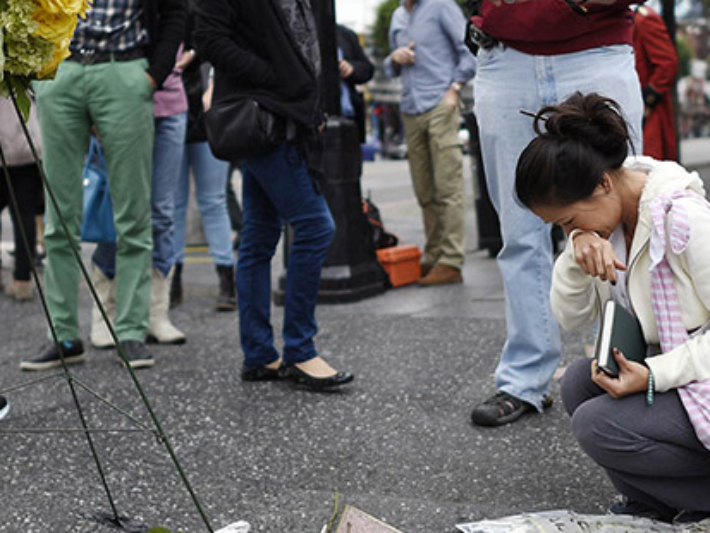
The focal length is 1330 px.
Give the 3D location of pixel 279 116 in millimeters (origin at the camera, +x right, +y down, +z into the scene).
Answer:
(-291, -580, 5129)

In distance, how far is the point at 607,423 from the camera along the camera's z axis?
10.5 feet

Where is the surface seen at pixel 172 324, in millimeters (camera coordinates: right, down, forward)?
(-937, 293, 6962)

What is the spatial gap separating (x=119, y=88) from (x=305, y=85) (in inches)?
34.0

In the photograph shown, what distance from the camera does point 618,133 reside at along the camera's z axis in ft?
10.3

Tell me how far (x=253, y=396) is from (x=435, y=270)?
10.6 feet

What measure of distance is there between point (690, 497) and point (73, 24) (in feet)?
6.14

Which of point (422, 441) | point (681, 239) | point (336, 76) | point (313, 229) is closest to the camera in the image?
point (681, 239)

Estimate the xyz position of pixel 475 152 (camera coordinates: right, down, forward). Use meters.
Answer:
(0.97, -0.92, 10.61)

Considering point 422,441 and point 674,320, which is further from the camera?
point 422,441

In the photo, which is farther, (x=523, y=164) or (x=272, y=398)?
(x=272, y=398)

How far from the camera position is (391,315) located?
695 cm

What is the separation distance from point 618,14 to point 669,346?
5.15 ft

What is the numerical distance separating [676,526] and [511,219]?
153 centimetres

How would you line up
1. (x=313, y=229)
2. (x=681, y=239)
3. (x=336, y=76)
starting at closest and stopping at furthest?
(x=681, y=239)
(x=313, y=229)
(x=336, y=76)

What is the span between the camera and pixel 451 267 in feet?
27.0

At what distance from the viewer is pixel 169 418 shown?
4.86 metres

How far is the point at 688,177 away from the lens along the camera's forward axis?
3.19 metres

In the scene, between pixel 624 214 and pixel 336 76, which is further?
pixel 336 76

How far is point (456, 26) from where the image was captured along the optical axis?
829 centimetres

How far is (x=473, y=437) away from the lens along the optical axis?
14.2 feet

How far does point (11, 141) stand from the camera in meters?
5.24

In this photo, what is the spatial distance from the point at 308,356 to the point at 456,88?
11.1 ft
